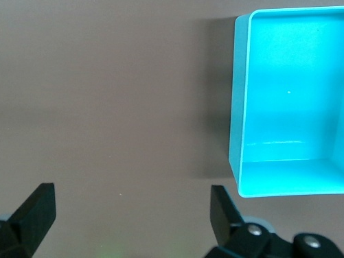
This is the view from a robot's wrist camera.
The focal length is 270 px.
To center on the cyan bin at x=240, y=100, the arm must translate right.
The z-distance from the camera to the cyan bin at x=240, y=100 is 46.0cm.
